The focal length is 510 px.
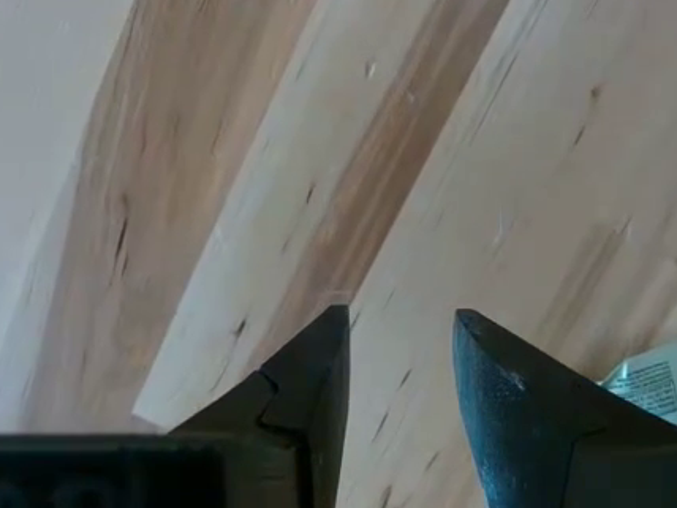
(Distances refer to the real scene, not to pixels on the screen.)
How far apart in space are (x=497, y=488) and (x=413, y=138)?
0.277 feet

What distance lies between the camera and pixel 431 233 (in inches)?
5.39

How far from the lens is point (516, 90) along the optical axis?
0.128 metres

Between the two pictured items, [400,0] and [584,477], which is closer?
[584,477]

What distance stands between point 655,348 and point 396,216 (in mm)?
78

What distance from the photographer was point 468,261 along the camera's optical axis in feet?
0.450

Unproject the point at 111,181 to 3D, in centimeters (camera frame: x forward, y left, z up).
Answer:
(14.4, 6.3, 2.0)

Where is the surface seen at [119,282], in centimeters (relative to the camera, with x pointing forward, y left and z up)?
(14.9, 6.3, -0.8)

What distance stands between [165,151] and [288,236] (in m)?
0.041

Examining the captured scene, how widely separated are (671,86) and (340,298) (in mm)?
101

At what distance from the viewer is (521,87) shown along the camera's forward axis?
12.8 centimetres

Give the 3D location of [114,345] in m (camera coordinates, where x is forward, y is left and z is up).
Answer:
(0.153, 0.066, -0.027)

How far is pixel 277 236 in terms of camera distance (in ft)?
0.465

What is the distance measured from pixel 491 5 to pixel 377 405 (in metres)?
0.112

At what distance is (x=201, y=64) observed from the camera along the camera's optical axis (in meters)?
0.135

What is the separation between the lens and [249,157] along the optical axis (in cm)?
13.9

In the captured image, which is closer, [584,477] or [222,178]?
[584,477]

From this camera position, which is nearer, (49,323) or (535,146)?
(535,146)

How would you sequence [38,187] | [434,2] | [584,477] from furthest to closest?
[38,187]
[434,2]
[584,477]

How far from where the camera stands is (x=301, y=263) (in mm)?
143

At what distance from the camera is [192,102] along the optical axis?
0.451 feet

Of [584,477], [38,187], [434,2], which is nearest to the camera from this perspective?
[584,477]

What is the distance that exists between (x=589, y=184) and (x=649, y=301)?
0.036 metres
